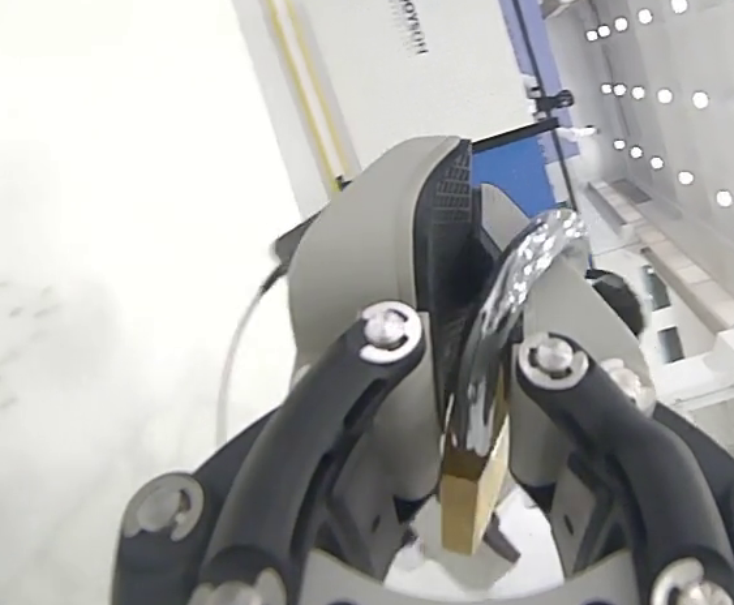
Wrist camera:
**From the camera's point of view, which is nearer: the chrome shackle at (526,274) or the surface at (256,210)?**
From the camera's viewpoint, the closer of the chrome shackle at (526,274) and the surface at (256,210) is the chrome shackle at (526,274).

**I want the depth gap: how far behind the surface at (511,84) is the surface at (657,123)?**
Measured from the camera, the surface at (657,123) sits behind the surface at (511,84) by 371cm.

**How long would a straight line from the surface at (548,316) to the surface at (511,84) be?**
Straight-line distance, the surface at (548,316) to the surface at (511,84): 308cm.

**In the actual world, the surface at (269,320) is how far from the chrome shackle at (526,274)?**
A string stretched from the surface at (269,320) to the chrome shackle at (526,274) would measure 49cm.

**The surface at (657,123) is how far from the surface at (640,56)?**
Measured point to point, the surface at (640,56) and the surface at (657,123) are 80cm apart.

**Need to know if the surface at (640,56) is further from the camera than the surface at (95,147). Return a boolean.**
True

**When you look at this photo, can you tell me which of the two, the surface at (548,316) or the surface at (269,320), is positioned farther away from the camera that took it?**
Of the surface at (548,316) and the surface at (269,320), the more distant from the viewpoint is the surface at (269,320).

